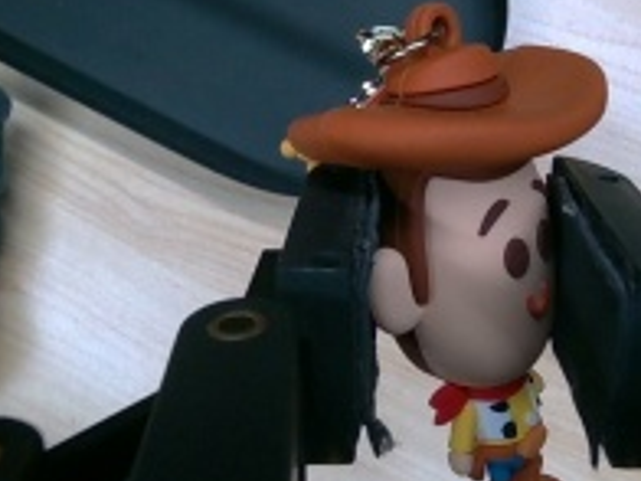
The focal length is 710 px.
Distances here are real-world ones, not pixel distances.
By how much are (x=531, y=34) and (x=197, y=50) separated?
0.144 metres

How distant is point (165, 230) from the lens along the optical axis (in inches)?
12.42

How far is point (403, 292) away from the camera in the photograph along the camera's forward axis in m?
0.091

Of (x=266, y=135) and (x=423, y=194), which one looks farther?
(x=266, y=135)

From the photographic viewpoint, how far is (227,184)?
0.312 meters

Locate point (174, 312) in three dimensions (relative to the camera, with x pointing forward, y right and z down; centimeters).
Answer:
(31.6, -6.1, 3.0)

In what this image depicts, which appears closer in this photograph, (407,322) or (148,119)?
(407,322)

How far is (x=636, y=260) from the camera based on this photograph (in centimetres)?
7.2

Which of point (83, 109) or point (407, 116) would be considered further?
point (83, 109)

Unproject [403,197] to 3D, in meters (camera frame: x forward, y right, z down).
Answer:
(0.091, 0.011, -0.006)

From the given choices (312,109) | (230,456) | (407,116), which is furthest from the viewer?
(312,109)

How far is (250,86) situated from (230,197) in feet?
0.159

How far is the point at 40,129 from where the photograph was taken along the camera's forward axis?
1.052 feet

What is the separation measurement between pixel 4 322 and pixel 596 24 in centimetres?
28.6

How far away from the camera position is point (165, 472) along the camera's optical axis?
2.23 inches

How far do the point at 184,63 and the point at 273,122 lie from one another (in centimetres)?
4.6

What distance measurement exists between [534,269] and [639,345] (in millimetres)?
20

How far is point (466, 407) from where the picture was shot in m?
0.096

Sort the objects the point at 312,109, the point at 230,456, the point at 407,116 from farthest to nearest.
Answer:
the point at 312,109
the point at 407,116
the point at 230,456

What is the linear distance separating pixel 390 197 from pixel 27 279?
0.266 meters

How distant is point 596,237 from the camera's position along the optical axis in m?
0.082

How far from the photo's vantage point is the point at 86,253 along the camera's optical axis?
320mm

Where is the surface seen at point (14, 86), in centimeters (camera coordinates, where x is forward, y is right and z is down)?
(32.2, -13.2, -6.7)
